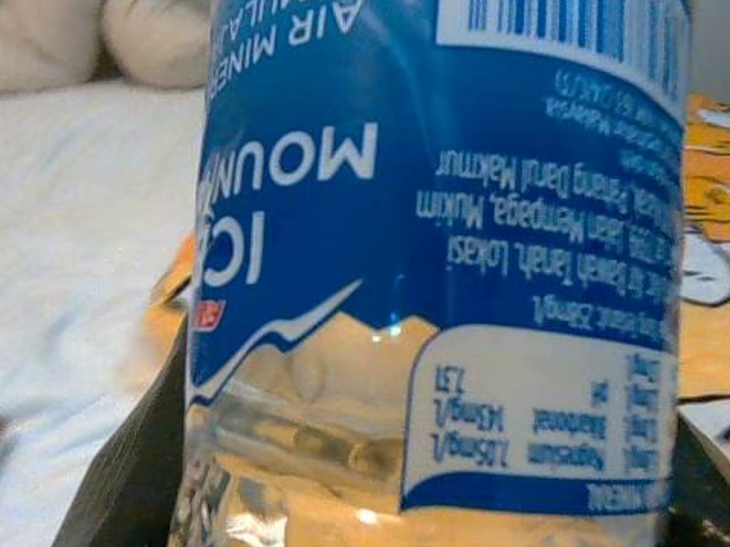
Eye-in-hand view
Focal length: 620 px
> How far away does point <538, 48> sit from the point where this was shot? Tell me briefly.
Maybe 6.1 cm.
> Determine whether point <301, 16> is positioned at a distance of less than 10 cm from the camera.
yes
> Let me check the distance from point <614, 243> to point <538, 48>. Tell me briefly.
Best guess: 2.1 cm.
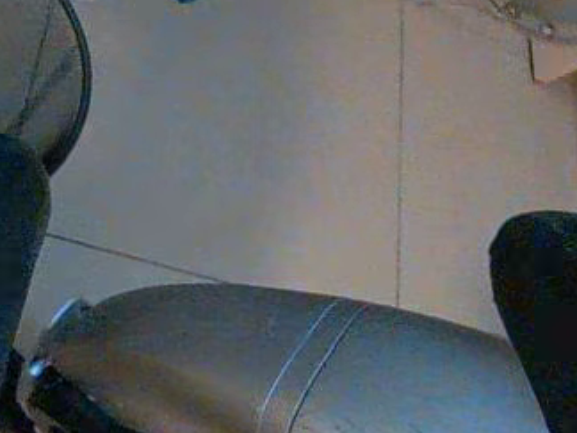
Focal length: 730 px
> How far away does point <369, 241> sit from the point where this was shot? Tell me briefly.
Maybe 98.0 cm.
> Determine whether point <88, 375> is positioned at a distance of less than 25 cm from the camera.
no
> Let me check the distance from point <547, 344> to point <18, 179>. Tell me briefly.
Best guess: 7.0 cm.
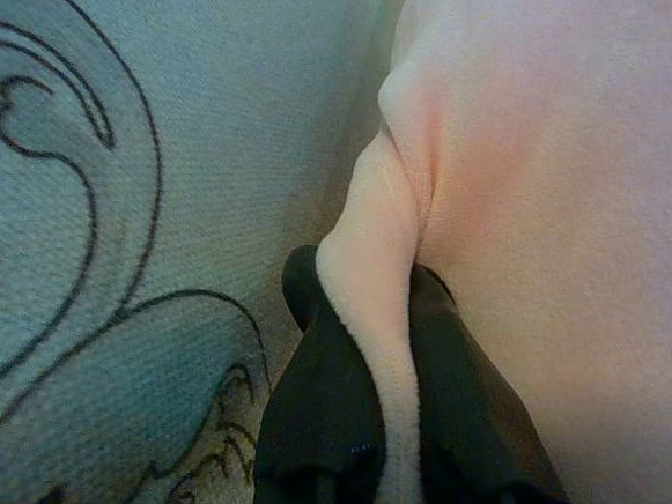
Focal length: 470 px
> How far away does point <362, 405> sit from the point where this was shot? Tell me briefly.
Maybe 5.8 cm.
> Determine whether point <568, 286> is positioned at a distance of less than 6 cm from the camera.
no
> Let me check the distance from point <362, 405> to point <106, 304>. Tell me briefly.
Best guess: 4.7 cm.
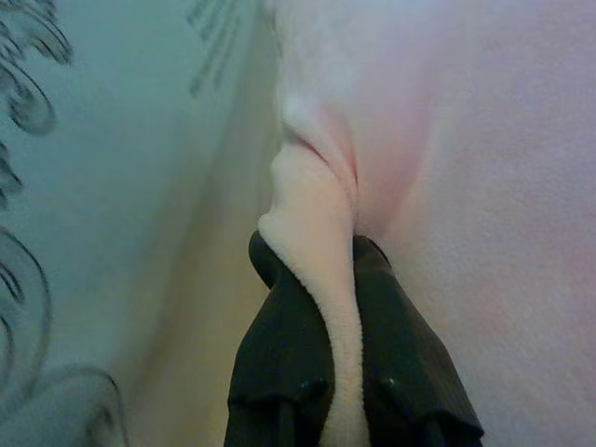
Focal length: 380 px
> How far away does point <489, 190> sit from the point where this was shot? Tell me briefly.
Maybe 8.2 cm.
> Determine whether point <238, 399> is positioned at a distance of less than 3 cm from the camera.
no
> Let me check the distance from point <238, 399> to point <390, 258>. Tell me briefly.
Best guess: 4.8 cm.
